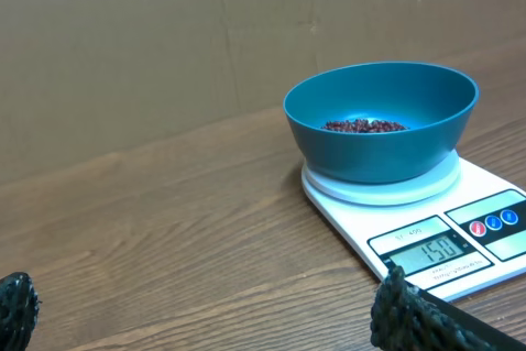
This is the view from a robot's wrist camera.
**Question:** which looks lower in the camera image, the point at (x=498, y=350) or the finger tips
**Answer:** The point at (x=498, y=350) is lower in the camera image.

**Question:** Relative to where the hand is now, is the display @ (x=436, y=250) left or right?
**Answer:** Right, no doubt.

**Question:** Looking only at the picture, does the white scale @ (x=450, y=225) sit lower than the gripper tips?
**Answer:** No.

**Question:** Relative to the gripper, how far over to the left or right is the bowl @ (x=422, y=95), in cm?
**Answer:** Estimate: 22.0 cm to the right.

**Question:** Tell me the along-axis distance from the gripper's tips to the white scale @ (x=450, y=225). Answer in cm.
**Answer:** Something like 16.6 cm.

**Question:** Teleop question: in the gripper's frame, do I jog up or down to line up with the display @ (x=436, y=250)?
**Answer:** In the end effector's frame, pointing straight at the display @ (x=436, y=250) requires the gripper to move down.

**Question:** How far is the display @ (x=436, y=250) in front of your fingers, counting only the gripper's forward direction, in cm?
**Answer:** Still 14.4 cm.

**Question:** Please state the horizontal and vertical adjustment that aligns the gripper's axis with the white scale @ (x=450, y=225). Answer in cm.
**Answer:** Move 19.3 cm to the right and 9.5 cm down.

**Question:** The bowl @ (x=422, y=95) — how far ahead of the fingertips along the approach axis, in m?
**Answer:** Close to 0.296 m.

